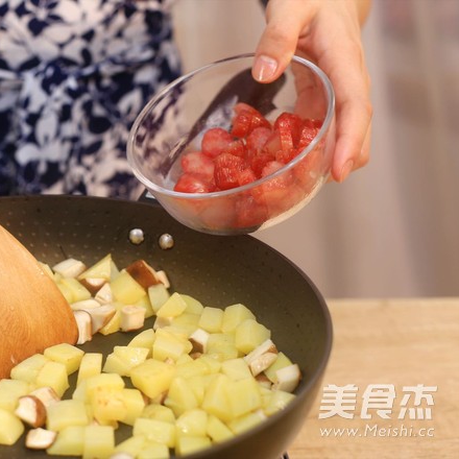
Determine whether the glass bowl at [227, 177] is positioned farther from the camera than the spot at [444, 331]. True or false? False.
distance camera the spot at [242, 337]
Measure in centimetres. 64.5 cm.
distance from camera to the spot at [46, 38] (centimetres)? 77.1 cm.
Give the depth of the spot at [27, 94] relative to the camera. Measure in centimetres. 77.5 cm.
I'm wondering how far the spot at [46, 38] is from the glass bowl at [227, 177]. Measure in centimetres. 19.6 cm.
